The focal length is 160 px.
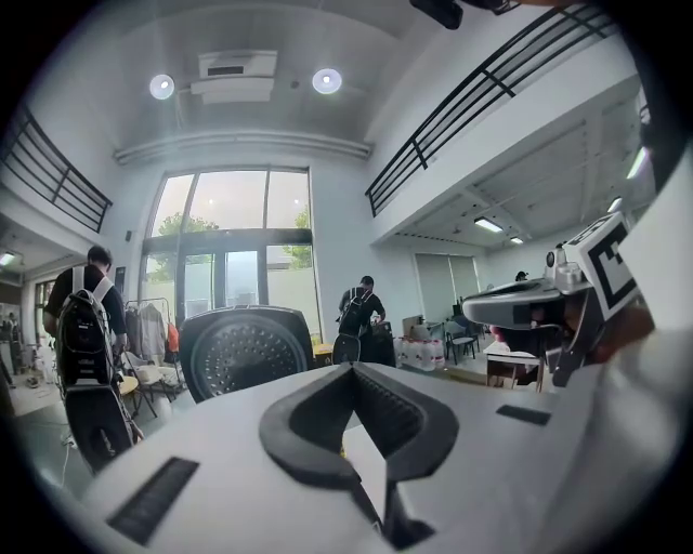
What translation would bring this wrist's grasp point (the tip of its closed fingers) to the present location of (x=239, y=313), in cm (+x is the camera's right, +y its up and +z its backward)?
(-21.6, -0.8, -16.1)

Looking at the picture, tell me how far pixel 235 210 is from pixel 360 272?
281.3 centimetres

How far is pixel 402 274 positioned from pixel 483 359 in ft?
7.938

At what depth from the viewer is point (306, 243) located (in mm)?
3187

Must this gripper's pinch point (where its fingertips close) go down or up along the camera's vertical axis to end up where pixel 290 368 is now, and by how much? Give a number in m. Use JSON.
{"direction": "down", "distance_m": 0.128}

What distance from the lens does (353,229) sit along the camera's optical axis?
3288 millimetres

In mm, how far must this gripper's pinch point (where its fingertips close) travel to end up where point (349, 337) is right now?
1770

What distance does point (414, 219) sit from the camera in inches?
94.95

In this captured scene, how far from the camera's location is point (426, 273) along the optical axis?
3.912 metres

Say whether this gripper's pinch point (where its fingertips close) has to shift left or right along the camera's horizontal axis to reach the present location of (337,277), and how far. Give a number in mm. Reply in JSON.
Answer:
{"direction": "left", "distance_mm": 254}

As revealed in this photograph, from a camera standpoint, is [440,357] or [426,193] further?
[440,357]

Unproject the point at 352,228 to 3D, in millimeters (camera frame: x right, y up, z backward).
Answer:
(39, 1072, -3279)

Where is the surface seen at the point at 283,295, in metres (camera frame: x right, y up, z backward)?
(-1.239, -0.282, -2.871)

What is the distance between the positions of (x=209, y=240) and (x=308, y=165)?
106.89 inches

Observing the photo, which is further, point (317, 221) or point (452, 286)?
point (452, 286)

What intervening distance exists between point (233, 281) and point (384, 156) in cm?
388.6

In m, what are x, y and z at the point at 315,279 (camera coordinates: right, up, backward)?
(-0.651, 0.017, -3.002)

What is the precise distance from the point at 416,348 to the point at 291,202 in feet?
12.288

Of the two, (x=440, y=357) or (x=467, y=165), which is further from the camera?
(x=440, y=357)

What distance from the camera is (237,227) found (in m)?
2.700

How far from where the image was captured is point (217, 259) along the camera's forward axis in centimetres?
248.0

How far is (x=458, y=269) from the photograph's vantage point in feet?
14.683

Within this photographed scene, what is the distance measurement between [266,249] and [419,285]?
3430mm

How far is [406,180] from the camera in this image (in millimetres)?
2475

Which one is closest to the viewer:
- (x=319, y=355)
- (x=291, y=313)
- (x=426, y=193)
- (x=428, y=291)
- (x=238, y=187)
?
(x=291, y=313)

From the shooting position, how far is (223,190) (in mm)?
2672

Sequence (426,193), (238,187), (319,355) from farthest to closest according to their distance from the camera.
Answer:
(238,187) > (319,355) > (426,193)
